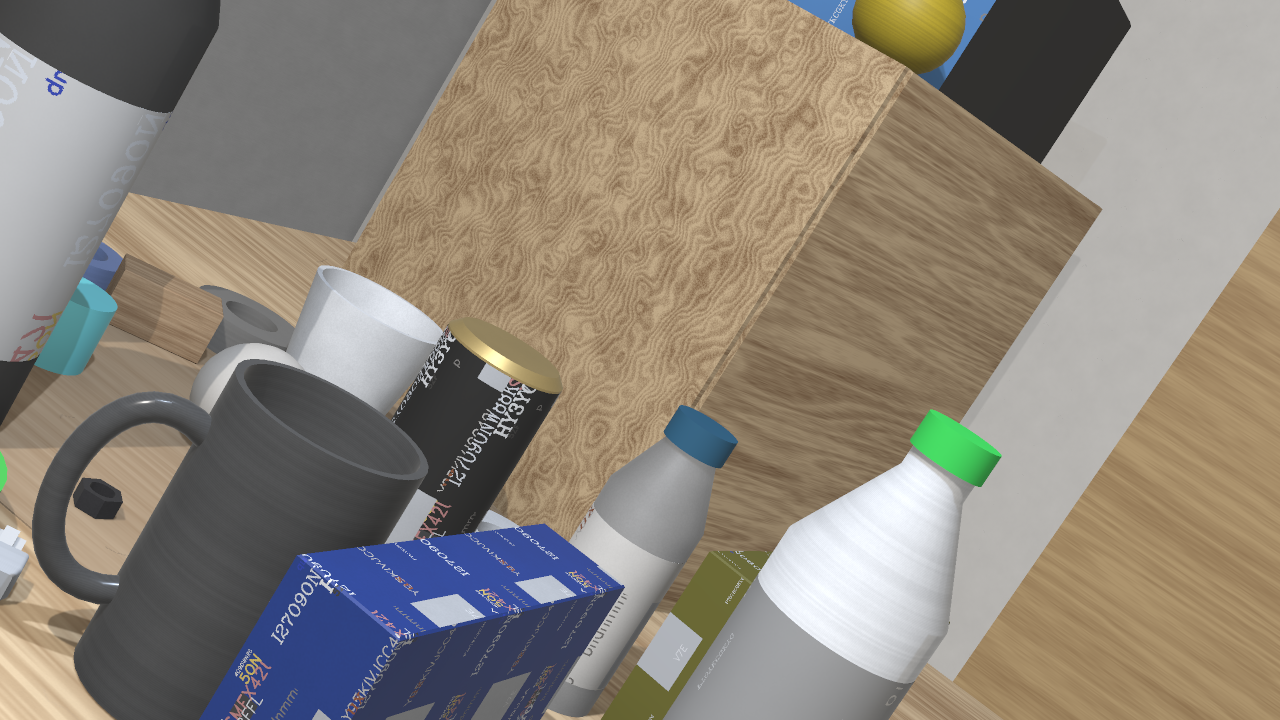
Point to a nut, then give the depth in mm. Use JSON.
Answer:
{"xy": [97, 498], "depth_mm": 640}

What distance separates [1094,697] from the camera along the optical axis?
2.155 meters

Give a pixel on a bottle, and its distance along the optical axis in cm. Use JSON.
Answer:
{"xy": [644, 541], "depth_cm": 70.6}

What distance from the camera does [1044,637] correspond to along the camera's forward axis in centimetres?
218.5

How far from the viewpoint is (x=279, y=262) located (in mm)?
1149

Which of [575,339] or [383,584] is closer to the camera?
[383,584]

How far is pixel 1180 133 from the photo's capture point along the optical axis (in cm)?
308.6

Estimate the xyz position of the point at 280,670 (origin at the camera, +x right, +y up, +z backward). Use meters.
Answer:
(-0.103, -0.089, -0.474)

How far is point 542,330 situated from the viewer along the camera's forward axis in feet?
3.084

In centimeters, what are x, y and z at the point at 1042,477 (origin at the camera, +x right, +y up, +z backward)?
(75.4, -22.0, -310.6)

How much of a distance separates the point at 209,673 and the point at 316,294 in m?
0.351

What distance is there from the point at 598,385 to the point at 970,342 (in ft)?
0.756

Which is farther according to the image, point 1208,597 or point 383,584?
point 1208,597

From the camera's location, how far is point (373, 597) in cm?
47.5

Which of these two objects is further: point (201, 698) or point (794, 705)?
point (794, 705)

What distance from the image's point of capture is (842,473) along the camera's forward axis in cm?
96.6

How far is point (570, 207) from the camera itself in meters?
0.950

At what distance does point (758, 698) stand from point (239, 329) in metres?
0.430

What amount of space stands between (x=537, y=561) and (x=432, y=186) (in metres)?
0.492
